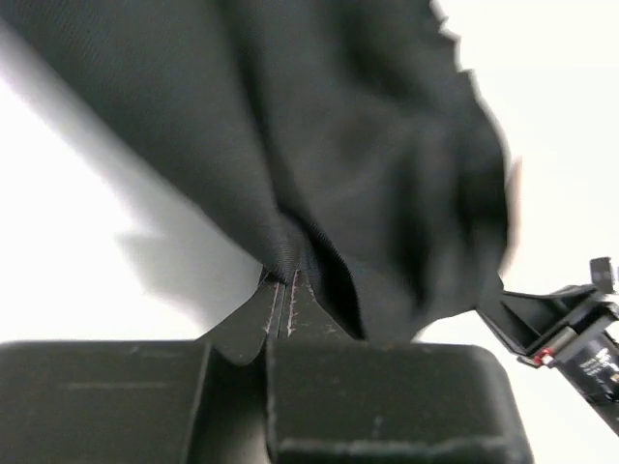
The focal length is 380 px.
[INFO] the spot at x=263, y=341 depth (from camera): 8 centimetres
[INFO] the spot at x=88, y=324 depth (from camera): 16 centimetres
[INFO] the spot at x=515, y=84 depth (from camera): 50 centimetres
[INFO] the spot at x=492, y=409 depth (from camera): 3 centimetres
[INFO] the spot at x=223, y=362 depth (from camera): 4 centimetres
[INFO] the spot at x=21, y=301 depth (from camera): 14 centimetres
